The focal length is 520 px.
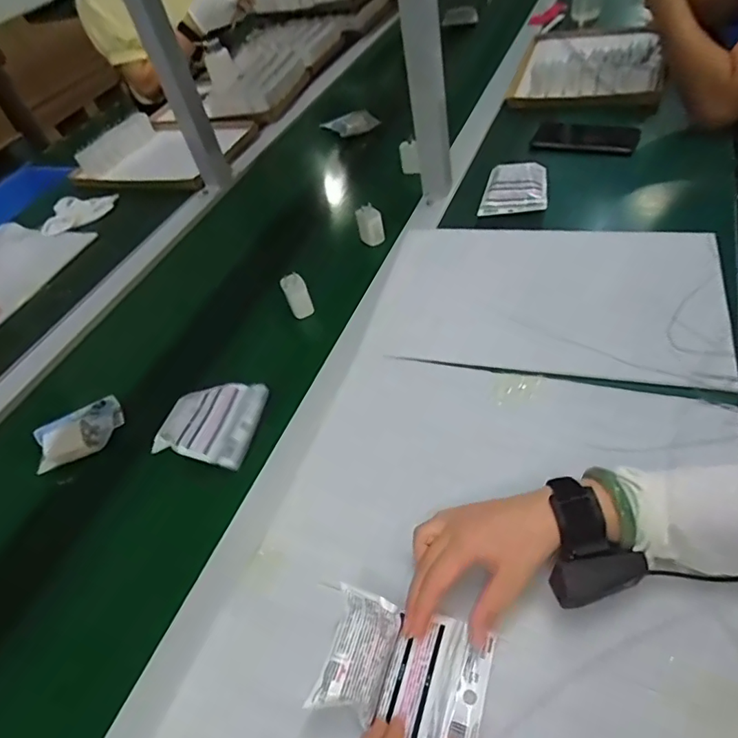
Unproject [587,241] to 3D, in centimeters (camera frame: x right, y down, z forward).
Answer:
(30.5, -17.8, 72.3)

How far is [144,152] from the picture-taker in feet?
3.63

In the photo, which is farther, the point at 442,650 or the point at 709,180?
the point at 709,180

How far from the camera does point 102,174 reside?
43.74 inches

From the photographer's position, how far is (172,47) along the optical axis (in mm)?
855

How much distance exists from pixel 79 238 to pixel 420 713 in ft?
3.10

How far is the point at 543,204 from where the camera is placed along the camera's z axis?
0.75 metres

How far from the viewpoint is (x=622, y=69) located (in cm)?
91.4

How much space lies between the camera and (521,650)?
1.308 ft

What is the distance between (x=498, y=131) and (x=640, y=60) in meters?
0.28

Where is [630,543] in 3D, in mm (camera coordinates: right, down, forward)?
(202, 134, 391)

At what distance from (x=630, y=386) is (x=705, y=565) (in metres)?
0.20

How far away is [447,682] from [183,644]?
214 millimetres

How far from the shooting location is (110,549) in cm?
54.1

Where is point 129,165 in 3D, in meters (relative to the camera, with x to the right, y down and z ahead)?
(-0.491, -0.419, 1.104)

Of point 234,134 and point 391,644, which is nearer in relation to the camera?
point 391,644

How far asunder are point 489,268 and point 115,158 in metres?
0.82

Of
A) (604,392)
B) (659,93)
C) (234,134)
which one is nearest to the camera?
(604,392)

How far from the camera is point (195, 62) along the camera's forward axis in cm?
145.9

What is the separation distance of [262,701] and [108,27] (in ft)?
4.90

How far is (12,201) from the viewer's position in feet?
4.79

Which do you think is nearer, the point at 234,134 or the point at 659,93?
the point at 659,93

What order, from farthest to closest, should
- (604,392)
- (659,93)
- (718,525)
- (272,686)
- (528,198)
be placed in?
(659,93), (528,198), (604,392), (272,686), (718,525)
